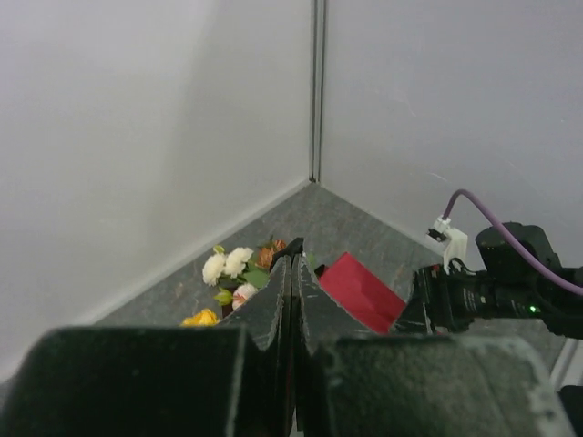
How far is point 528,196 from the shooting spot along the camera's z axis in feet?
2.269

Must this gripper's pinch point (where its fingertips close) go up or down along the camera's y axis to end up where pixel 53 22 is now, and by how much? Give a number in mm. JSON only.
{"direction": "up", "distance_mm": 290}

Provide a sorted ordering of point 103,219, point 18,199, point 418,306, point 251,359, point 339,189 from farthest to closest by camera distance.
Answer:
point 339,189 → point 103,219 → point 18,199 → point 418,306 → point 251,359

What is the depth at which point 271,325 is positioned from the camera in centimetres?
8.0

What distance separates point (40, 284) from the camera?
0.643m

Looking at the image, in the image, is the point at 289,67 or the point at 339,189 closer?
the point at 289,67

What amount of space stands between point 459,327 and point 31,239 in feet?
2.254

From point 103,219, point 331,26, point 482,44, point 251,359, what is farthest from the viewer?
point 331,26

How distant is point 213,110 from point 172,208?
0.229 metres

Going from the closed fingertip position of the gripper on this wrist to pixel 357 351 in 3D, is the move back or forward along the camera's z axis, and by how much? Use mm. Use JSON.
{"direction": "back", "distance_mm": 116}

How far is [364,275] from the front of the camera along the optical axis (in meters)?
0.658

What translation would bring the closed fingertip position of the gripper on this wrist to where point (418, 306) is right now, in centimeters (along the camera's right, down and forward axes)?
(17.1, 10.1, 34.6)

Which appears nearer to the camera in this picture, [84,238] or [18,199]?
[18,199]

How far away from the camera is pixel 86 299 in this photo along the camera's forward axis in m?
0.733

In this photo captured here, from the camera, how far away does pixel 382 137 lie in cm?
86.7

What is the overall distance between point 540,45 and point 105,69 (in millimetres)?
693

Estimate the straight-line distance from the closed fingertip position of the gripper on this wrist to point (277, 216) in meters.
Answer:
0.823

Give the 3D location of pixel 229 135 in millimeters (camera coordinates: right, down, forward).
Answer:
(-152, -192, 804)

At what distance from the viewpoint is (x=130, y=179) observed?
26.68 inches

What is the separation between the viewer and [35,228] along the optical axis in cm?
59.3

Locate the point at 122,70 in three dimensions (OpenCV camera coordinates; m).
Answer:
(-0.284, -0.245, 0.576)

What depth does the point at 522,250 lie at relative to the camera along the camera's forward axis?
38.0 centimetres

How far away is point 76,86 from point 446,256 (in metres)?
0.605

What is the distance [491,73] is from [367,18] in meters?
0.279

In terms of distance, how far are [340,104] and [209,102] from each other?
13.62 inches

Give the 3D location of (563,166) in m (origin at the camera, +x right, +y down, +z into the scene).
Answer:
(0.472, -0.096, 0.624)

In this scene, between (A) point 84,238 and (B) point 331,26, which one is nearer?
(A) point 84,238
